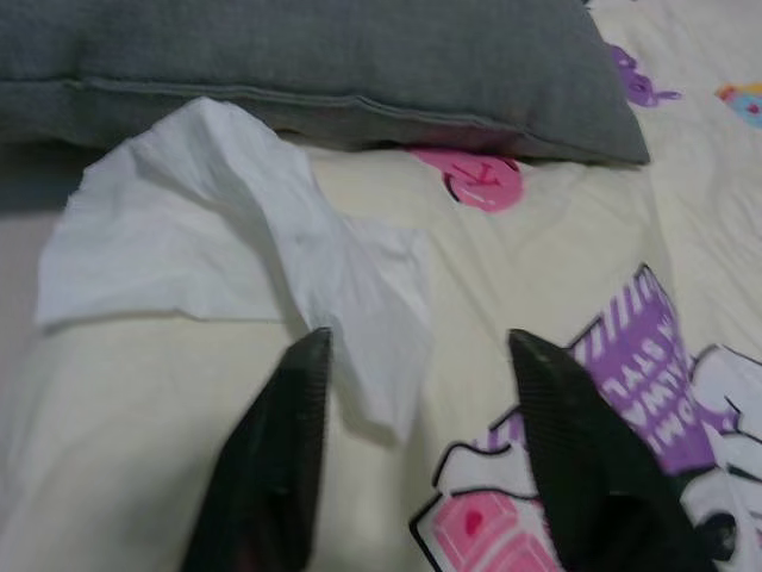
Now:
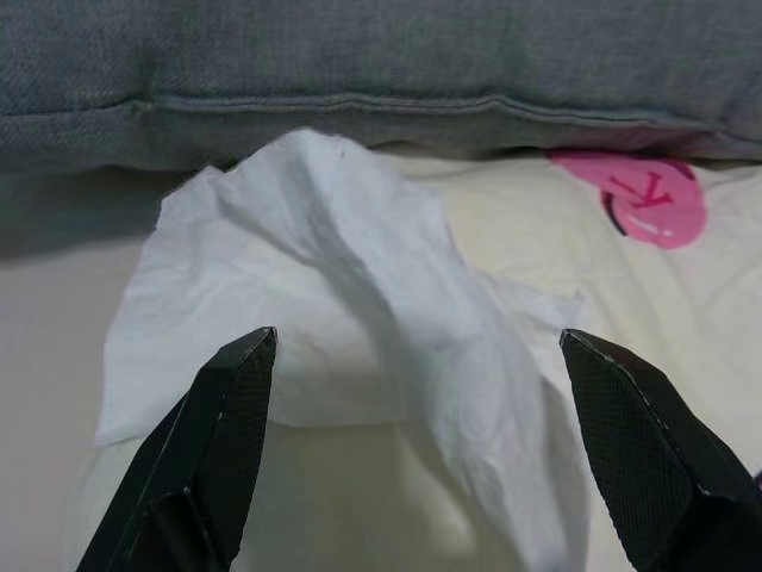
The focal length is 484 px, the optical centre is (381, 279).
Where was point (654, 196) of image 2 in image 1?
[485, 179]
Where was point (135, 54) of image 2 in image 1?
[70, 42]
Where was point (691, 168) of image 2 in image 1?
[516, 163]
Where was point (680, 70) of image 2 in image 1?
[490, 86]
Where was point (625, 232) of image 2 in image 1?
[459, 200]
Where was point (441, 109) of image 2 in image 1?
[314, 102]
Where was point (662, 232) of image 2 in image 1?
[487, 201]
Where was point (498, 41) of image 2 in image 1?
[355, 55]
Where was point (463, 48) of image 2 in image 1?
[329, 58]
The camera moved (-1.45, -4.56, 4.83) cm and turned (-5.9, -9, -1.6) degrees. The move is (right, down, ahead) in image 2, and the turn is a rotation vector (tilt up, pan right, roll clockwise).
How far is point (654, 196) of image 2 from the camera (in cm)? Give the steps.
Match in image 1: (485, 179)
Lens distortion: small
With the camera's turn undone = (485, 179) rotated by (5.9, 9, 1.6) degrees = (576, 124)
Shift in x = 576 − 654 = -78 px
Pixels from centre = 576 − 381 = 195 px
Depth = (focal length × move right − pixels from centre × move ahead) / shift = (484 × (-1.45) − 195 × 4.83) / (-78) = (-701.8 − 941.85) / (-78) = -1643.65 / (-78) = 21.1 cm
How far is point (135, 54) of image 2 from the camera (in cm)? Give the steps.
Match in image 1: (70, 42)
Lens distortion: small
With the camera's turn undone = (70, 42) rotated by (5.9, 9, 1.6) degrees = (162, -8)
Shift in y = -8 − 54 = -62 px
Pixels from centre = -8 − 279 = -287 px
Depth = (focal length × move down − pixels from centre × move ahead) / shift = (484 × (-4.56) − (-287) × 4.83) / (-62) = (-2207.04 − (-1386.21)) / (-62) = -820.83 / (-62) = 13.2 cm
